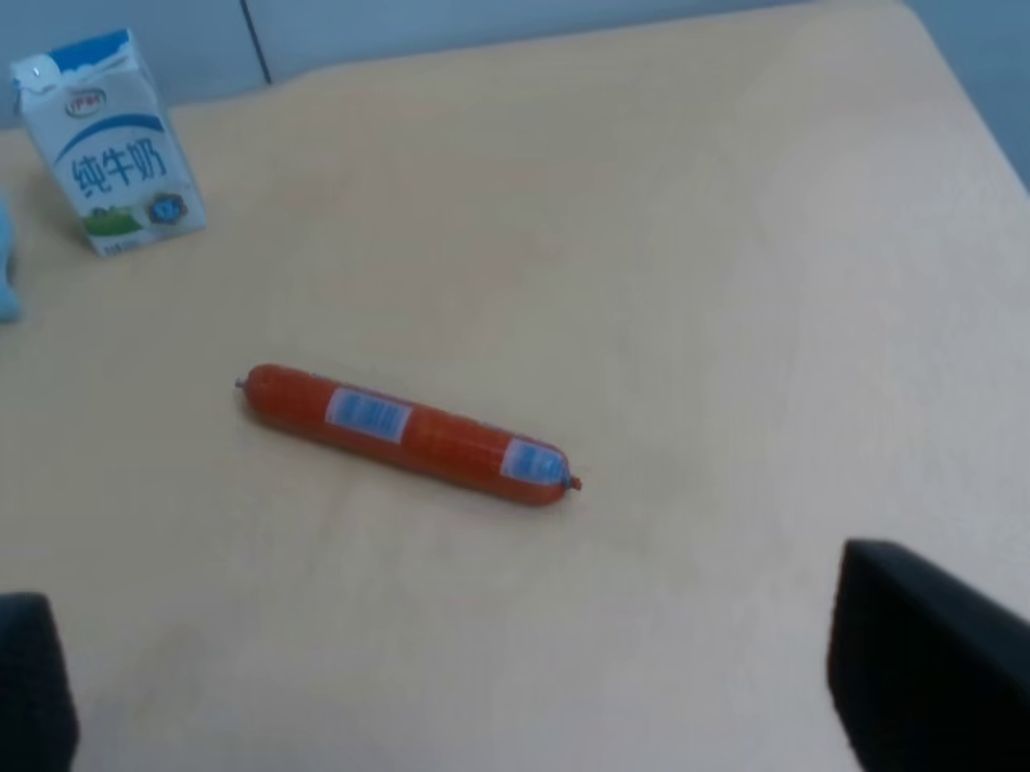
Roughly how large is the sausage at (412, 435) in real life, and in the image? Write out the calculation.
True span ≈ 17.0 cm
Edge pixels: (237, 382), (580, 487)
Span in the image = √((580 − 237)² + (487 − 382)²) = 359 px
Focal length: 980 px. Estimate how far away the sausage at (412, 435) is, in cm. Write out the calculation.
Distance from the camera = focal length × true span / span in the image = 980 × 17.0 / 359 = 46.4 cm
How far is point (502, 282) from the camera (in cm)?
50.8
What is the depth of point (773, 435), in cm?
44.0
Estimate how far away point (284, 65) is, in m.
0.654
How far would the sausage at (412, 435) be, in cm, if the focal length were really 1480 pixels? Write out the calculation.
Distance from the camera = focal length × true span / span in the image = 1480 × 17.0 / 359 = 70.1 cm
